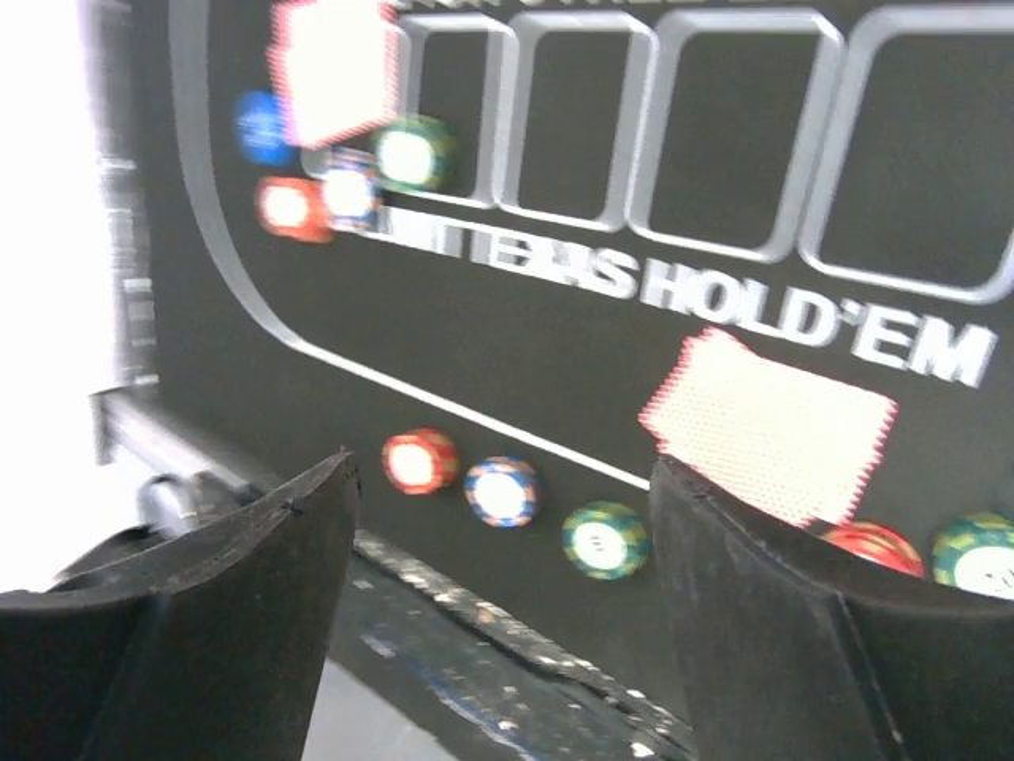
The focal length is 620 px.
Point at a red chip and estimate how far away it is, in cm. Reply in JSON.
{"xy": [420, 458], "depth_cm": 39.5}
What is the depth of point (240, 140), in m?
0.456
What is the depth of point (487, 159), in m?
0.336
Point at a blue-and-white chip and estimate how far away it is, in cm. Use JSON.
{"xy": [501, 484], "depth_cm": 35.9}
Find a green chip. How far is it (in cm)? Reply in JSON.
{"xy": [607, 543], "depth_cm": 32.9}
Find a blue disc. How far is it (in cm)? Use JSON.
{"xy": [259, 111], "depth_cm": 43.0}
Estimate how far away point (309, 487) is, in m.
0.118
